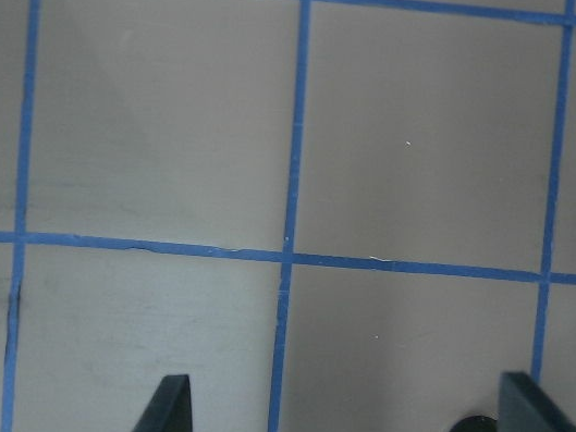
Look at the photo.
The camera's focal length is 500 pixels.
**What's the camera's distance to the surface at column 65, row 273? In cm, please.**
46.3 cm.

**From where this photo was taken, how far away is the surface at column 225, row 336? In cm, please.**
46.6 cm.

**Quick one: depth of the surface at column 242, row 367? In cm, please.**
46.8 cm.

